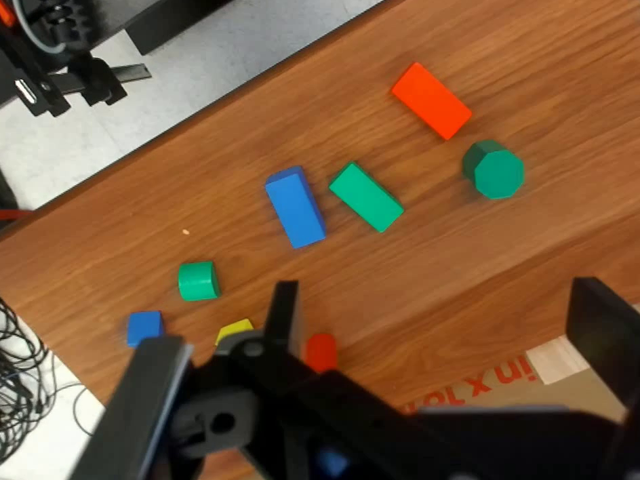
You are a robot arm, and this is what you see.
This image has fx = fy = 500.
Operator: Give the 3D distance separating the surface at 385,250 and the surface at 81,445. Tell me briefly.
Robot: Straight line: 58.0 inches.
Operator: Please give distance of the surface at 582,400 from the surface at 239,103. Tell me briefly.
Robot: I get 15.5 inches.
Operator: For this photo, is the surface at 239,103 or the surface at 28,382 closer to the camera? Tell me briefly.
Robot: Going with the surface at 239,103.
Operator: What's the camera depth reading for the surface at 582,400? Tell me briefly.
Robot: That's 17.1 inches.
